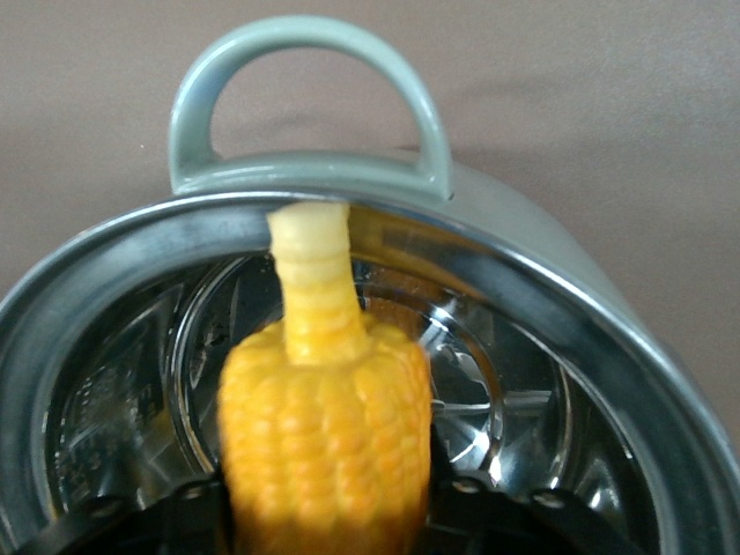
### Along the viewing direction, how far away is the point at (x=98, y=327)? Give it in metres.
0.141

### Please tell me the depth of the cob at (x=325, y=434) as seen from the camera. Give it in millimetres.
104

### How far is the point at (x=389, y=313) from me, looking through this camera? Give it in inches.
6.6

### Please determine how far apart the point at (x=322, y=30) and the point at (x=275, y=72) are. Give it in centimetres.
12.6

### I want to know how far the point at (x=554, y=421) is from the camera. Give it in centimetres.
17.7

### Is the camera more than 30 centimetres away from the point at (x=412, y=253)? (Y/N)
N

